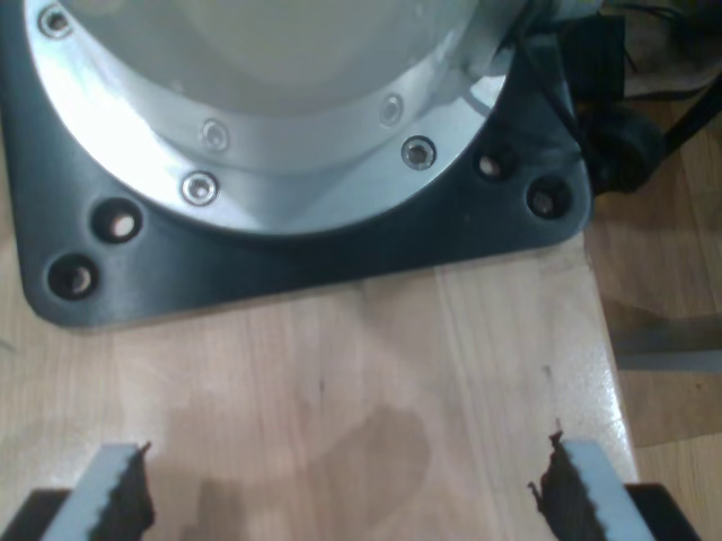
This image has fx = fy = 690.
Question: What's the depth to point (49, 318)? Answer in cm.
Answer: 16.9 centimetres

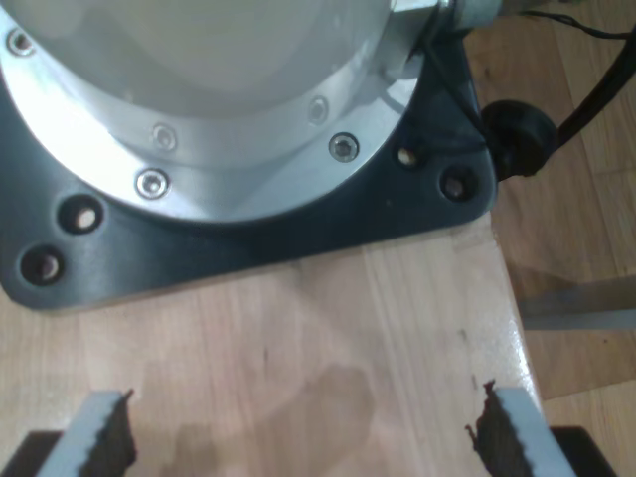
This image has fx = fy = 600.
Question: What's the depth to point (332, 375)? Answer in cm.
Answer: 17.8 centimetres

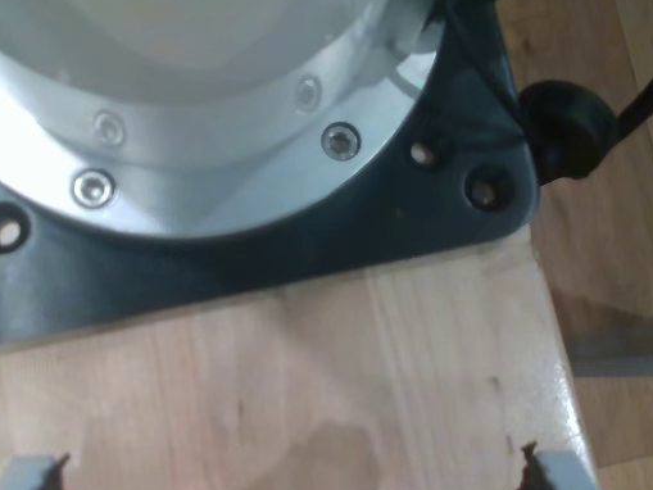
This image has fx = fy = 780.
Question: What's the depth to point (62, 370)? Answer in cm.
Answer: 17.3 centimetres

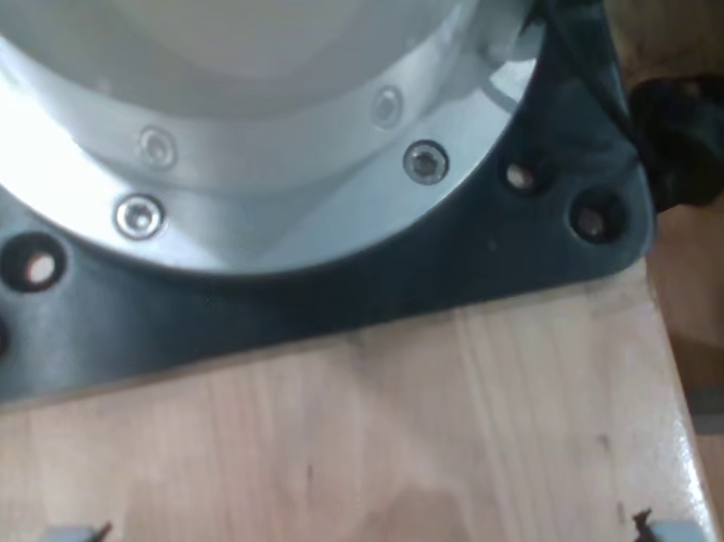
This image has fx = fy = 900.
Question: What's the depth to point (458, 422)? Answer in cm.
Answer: 18.0 centimetres

